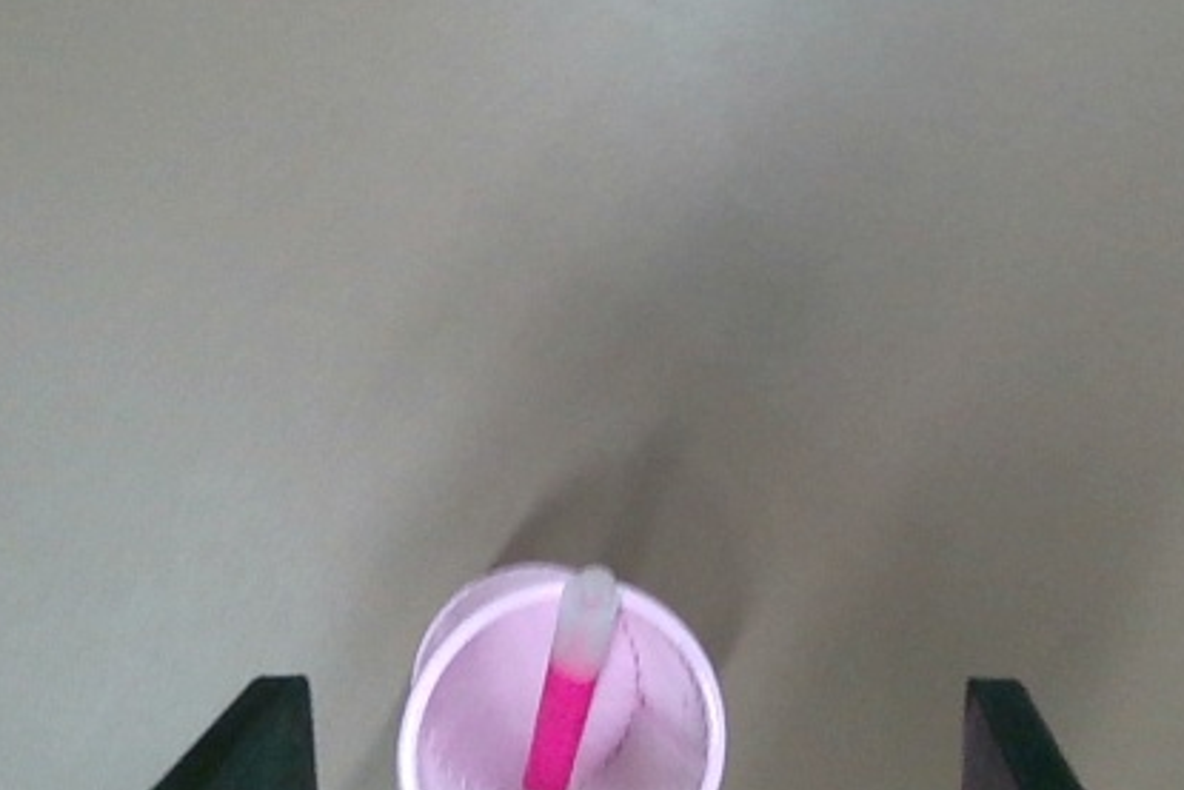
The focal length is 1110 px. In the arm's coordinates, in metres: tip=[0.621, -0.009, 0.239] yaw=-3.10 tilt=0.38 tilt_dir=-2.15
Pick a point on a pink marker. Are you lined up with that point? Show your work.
Pink marker: pixel (592, 597)
Spot straight below the gripper: (549, 661)
Gap right in the picture ~ 0.010 m
Gap up in the picture ~ 0.018 m
Picture right, in the arm's axes = (cos(yaw), sin(yaw)) = (cos(-3.10), sin(-3.10)) = (-0.999, -0.042)
Picture up, in the arm's axes = (-sin(yaw), cos(yaw)) = (0.042, -0.999)
Move = gap right * picture right + gap up * picture up = 0.010 * (-0.999, -0.042) + 0.018 * (0.042, -0.999) = (-0.009, -0.018) m
Goal = tip + move = (0.621, -0.009) + (-0.009, -0.018) = (0.612, -0.027) m
Length of the move = sqrt((-0.009)**2 + (-0.018)**2) = 0.02012 m
Lined up (within 0.02 m)? 0.02012 >= 0.02, so no
